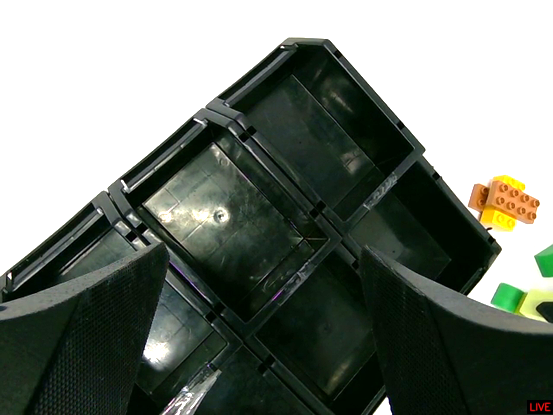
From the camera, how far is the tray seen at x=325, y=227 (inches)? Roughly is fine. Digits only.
12
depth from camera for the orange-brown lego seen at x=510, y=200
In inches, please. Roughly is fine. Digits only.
16
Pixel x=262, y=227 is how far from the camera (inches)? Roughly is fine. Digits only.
14
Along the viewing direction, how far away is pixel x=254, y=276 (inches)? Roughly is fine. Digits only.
14
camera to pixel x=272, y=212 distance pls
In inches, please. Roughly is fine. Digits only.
14
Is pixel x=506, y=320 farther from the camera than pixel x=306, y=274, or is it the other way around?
pixel x=306, y=274
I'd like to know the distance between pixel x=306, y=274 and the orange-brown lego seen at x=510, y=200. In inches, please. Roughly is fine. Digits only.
11
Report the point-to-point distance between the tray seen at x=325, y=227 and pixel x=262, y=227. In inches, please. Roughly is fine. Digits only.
3
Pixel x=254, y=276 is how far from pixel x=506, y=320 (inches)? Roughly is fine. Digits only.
12
